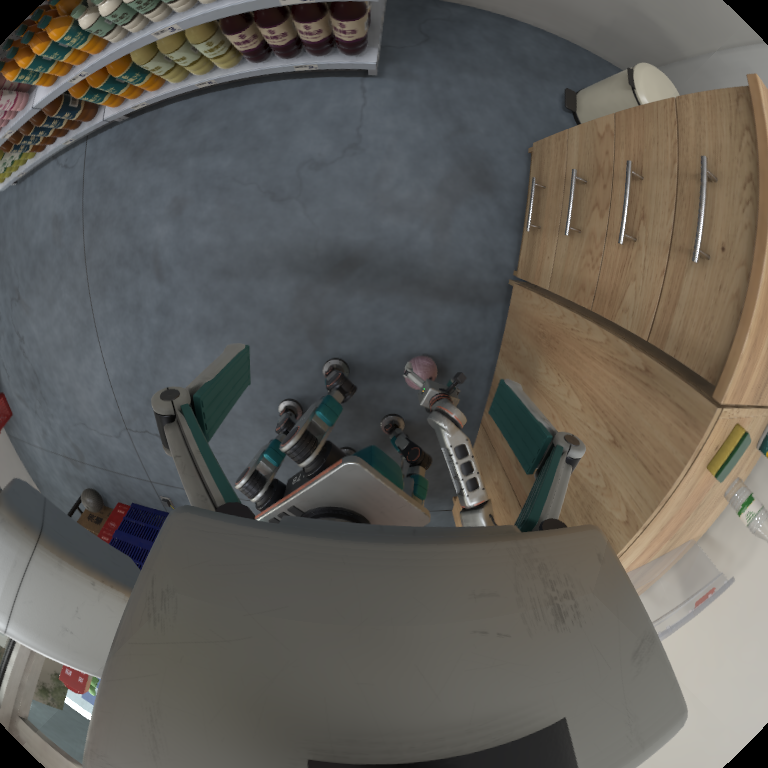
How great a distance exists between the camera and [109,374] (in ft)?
3.568

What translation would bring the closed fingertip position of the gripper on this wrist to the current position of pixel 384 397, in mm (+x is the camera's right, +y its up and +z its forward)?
(6, -55, 1023)

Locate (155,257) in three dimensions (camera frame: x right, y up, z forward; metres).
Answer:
(-0.863, 0.478, 0.874)

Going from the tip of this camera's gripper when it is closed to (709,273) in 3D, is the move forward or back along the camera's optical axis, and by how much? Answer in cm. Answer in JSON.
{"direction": "forward", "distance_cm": 7.4}

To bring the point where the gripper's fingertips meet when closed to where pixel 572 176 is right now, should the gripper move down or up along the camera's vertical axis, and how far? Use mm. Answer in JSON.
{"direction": "up", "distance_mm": 470}

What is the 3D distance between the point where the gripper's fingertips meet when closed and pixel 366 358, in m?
0.948

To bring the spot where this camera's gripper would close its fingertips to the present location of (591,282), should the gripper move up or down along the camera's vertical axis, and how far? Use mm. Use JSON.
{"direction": "up", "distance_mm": 221}

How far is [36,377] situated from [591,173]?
278.4cm

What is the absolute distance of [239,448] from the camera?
1.301m

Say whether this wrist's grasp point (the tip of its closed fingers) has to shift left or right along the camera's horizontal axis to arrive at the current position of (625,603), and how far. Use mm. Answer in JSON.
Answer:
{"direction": "right", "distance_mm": 52}

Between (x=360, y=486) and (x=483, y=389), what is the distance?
0.733 meters

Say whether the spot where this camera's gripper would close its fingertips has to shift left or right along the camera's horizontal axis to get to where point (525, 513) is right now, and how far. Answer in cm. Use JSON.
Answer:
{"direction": "right", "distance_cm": 5.1}

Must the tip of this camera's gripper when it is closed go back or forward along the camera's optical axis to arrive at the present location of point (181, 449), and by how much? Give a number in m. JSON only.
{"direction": "back", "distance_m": 0.085}

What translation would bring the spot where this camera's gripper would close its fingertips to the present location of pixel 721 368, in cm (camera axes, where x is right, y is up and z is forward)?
(47.1, 1.9, 6.9)

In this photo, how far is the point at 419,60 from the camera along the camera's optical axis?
1.976 ft

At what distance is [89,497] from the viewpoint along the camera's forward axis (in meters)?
1.399

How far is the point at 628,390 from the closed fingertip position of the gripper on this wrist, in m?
0.515

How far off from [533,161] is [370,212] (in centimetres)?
55.9

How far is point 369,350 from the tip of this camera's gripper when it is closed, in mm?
937

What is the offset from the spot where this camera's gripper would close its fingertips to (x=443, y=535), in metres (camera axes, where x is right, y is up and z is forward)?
(0.017, -0.034, -0.114)
